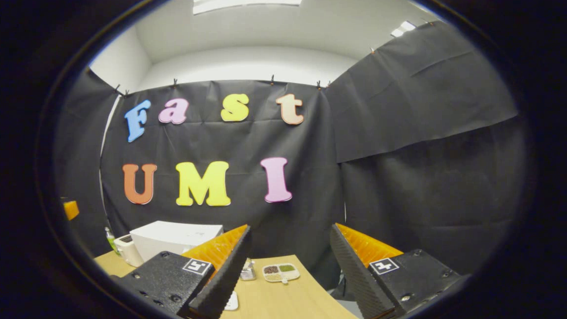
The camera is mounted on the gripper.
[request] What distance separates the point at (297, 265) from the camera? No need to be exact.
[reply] about 61 centimeters
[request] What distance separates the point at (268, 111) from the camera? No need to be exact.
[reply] about 102 centimeters
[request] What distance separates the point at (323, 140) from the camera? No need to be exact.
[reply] about 104 centimeters
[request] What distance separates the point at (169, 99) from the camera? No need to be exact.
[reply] about 84 centimeters
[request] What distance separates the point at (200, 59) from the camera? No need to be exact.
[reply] about 128 centimeters
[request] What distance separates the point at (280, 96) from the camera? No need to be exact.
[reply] about 106 centimeters
